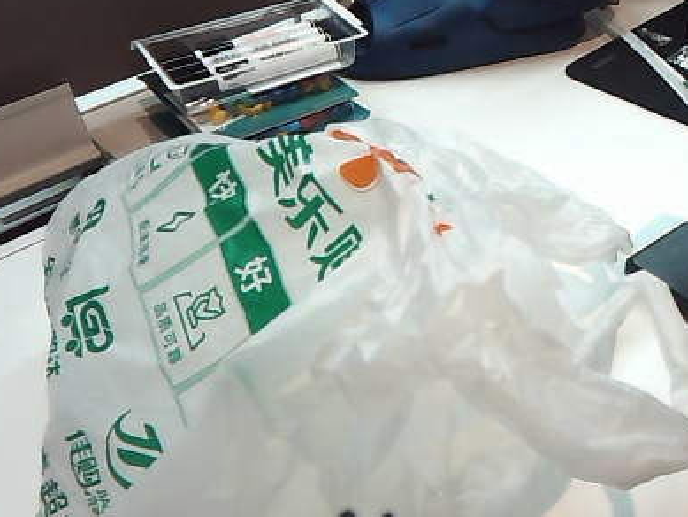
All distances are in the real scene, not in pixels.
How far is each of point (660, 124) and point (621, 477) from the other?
1.641 ft

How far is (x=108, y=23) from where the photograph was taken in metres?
0.73

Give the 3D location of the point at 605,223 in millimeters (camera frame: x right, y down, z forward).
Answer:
(155, -20, 463)

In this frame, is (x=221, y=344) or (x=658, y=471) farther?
(x=221, y=344)

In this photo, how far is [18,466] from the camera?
47.4 cm

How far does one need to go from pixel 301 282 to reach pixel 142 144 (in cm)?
43.6

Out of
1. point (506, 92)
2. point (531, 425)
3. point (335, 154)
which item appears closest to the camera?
point (531, 425)

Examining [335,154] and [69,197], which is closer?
[335,154]

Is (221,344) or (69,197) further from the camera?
(69,197)

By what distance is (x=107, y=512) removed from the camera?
1.025 ft

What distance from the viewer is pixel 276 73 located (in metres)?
0.67

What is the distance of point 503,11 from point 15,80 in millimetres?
433

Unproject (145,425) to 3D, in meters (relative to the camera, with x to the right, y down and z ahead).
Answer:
(-0.081, 0.069, 0.349)

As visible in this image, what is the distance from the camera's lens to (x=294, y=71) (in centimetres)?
67.0

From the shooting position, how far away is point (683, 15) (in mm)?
813

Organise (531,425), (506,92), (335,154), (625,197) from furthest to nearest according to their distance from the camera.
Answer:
(506,92) → (625,197) → (335,154) → (531,425)

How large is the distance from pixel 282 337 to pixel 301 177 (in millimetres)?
78

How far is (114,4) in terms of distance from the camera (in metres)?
0.72

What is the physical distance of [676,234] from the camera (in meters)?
0.53

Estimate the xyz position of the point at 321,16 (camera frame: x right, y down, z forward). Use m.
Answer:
(-0.020, -0.213, 0.709)

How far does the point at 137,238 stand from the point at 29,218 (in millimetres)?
305

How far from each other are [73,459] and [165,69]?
1.280 feet

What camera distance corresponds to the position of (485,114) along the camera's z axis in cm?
71.0
